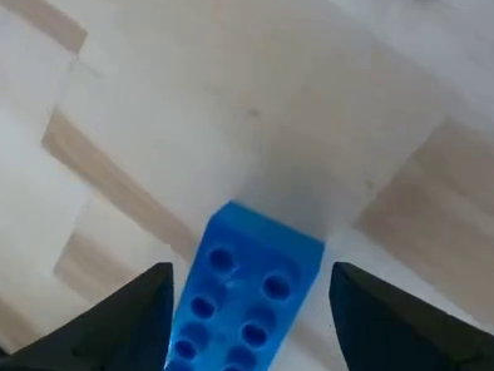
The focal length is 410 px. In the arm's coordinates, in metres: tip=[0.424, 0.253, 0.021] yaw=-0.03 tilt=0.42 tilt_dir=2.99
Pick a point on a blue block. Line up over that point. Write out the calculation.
Blue block: pixel (256, 261)
Where the gripper would land: (257, 277)
Offset right in the picture ≈ 0.000 m
Offset up in the picture ≈ 0.004 m
Picture right, in the arm's axes = (cos(yaw), sin(yaw)) = (cos(-0.03), sin(-0.03)) = (1.000, -0.030)
Picture up, in the arm's axes = (-sin(yaw), cos(yaw)) = (0.030, 1.000)
Move = offset right × picture right + offset up × picture up = 0.000 × (1.000, -0.030) + 0.004 × (0.030, 1.000) = (0.000, 0.004) m
New position = tip + move = (0.424, 0.253) + (0.000, 0.004) = (0.424, 0.257) m
Distance to move = √(0.000² + 0.004²) = 0.004 m
Already lined up (within 0.02 m)? 0.004 < 0.02, so yes
